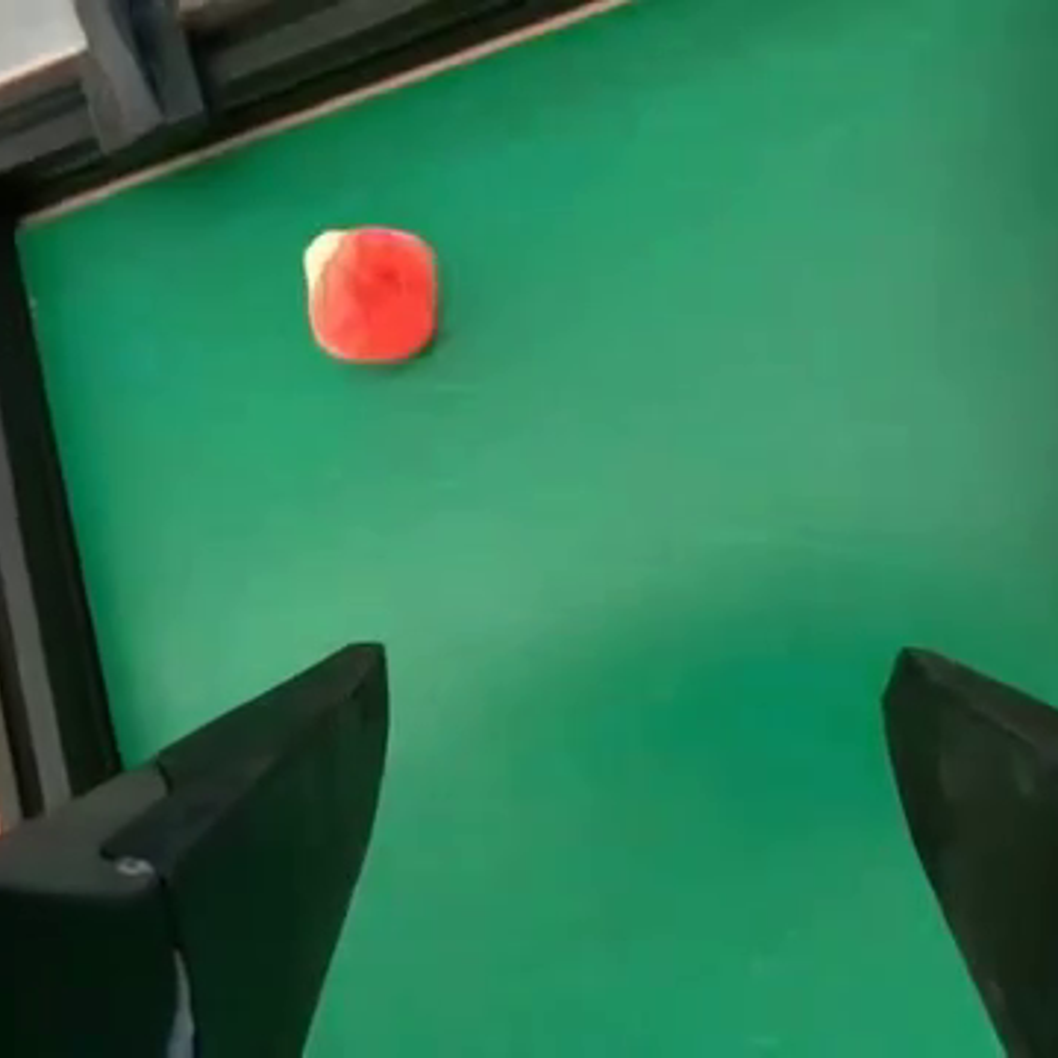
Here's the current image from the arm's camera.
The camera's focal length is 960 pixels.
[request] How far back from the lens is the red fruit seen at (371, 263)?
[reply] Around 0.196 m.
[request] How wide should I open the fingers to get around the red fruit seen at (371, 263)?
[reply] Around 0.026 m.
